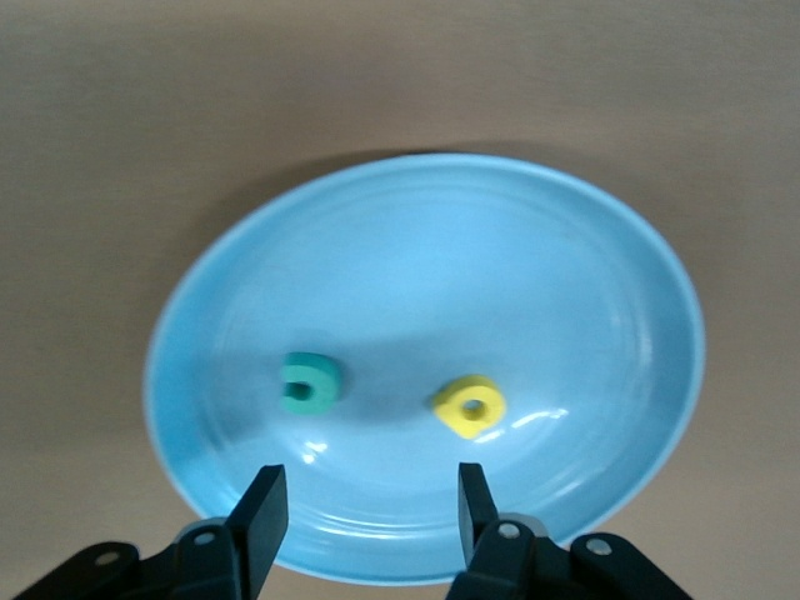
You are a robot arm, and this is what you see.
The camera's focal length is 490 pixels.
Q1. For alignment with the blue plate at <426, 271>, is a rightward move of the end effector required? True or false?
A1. true

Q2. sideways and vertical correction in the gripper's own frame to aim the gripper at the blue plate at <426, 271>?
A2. 0.7 inches to the right, 2.9 inches up

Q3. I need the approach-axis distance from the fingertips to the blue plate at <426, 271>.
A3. 0.5 inches

